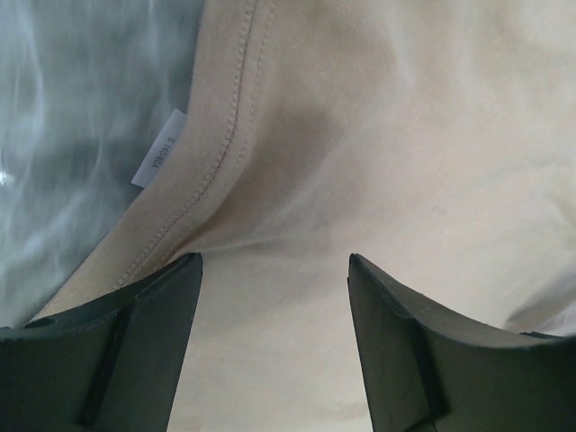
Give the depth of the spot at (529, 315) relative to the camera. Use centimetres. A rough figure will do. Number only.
37
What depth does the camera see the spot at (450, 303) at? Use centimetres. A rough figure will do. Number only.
28
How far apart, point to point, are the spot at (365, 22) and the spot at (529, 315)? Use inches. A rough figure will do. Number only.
15
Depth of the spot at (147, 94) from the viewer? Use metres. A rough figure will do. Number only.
0.11
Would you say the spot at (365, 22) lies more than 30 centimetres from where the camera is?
no
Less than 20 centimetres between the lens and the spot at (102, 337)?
yes
